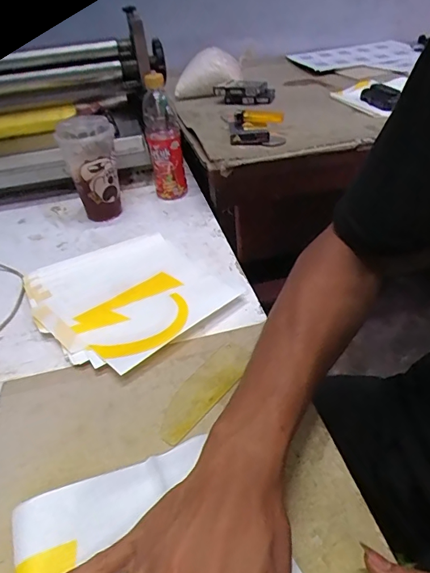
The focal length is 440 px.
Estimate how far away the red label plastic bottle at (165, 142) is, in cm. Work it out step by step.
Endpoints: (150, 71), (175, 199)
Physical size ≈ 21.2 cm
Size in pixels = √((175 - 150)² + (199 - 71)²) = 130 px
Depth = focal length × physical size / size in pixels = 440 × 21.2 / 130 = 71.8 cm
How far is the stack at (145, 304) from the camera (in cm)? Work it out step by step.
Endpoints: (71, 363), (207, 273)
Physical size ≈ 19.9 cm
Size in pixels = √((207 - 71)² + (363 - 273)²) = 163 px
Depth = focal length × physical size / size in pixels = 440 × 19.9 / 163 = 53.7 cm
